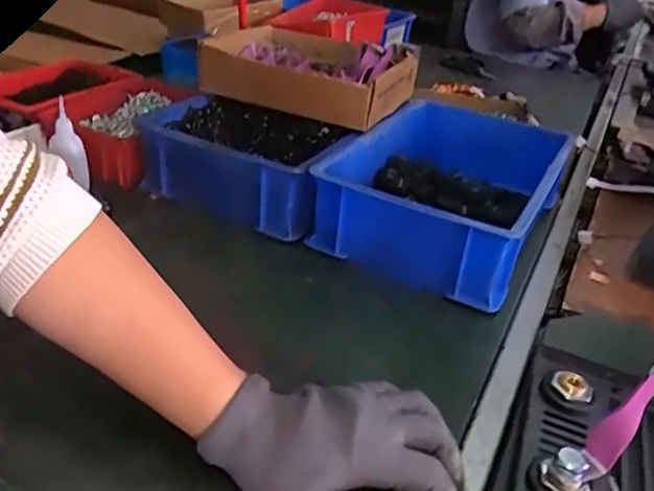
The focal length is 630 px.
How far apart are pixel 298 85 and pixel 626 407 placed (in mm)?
448

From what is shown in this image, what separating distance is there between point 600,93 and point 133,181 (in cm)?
115.5

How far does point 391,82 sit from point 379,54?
0.191 ft

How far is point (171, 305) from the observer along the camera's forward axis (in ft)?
1.29

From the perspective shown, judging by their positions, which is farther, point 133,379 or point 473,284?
point 473,284

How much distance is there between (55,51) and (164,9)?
0.22 m

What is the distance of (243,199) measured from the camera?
2.015 ft

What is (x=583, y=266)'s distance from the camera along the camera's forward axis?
0.65m

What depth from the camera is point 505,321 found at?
1.764 feet

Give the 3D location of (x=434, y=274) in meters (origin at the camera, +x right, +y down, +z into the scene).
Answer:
(0.094, 0.025, 0.549)

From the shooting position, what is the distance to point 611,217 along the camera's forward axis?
795 millimetres

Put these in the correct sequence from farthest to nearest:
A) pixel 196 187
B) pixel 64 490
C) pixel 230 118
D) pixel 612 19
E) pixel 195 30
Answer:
pixel 612 19
pixel 195 30
pixel 230 118
pixel 196 187
pixel 64 490

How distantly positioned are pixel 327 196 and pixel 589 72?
1.20 meters

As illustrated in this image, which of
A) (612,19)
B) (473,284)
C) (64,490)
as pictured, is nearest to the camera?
(64,490)

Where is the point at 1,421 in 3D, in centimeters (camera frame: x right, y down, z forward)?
(-20.8, 11.3, 40.1)

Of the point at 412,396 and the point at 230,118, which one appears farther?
the point at 230,118

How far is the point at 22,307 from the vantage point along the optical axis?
372 millimetres

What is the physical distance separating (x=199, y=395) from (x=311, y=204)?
0.857 ft

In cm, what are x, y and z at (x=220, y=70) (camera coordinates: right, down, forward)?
(-11.6, -19.1, 68.3)

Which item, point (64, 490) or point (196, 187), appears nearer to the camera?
point (64, 490)

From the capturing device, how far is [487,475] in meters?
0.40

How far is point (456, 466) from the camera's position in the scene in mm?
365

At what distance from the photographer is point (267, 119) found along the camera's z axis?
0.71 m
